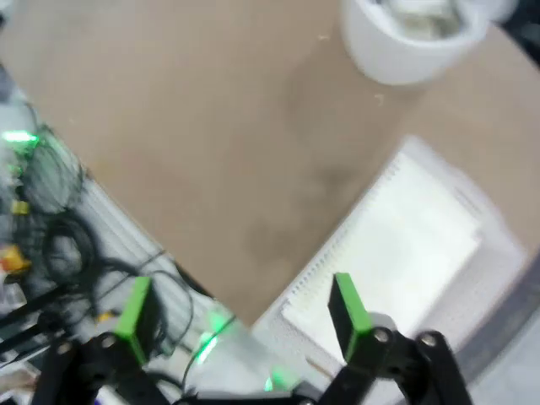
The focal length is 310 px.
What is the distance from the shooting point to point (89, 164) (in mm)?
439

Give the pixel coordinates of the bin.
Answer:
(413,38)

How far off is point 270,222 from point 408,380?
322 millimetres

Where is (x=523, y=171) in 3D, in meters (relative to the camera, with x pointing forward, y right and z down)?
(0.333, 0.365, -0.056)

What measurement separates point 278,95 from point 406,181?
0.20m

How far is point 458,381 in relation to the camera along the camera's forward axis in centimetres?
6.7

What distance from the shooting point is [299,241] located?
1.307ft

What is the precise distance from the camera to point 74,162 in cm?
59.1

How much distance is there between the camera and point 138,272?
1.959 ft

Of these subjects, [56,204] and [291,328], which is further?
[56,204]

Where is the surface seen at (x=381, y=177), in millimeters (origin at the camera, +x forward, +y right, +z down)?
(368, 139, -41)

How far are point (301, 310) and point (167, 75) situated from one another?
38.3 centimetres

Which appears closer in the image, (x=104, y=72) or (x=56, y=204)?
(x=104, y=72)

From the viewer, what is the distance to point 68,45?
0.42 meters

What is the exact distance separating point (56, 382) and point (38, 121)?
79.7 cm

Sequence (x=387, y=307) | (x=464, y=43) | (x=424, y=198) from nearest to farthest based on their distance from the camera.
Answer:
(x=464, y=43), (x=424, y=198), (x=387, y=307)

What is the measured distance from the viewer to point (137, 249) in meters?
0.60

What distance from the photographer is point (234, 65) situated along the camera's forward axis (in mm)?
383

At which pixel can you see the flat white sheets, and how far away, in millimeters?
[404, 245], 372 millimeters
